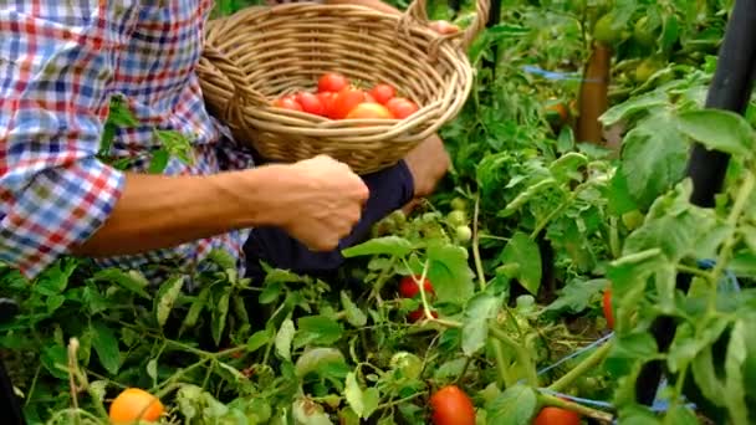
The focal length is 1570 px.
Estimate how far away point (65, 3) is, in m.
1.796
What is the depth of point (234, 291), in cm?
217.7
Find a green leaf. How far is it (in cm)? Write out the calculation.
Position in the image: (653, 159)
Edge pixels: (639, 206), (665, 114)
Size in the image = sqrt((665 - 639)**2 + (206 - 114)**2) = 96 px
True size ~ 10.0 cm
Distance from the camera = focal length * true size / size in the image = 1570 * 10.0 / 96 = 163.5 cm
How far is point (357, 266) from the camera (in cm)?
236.6
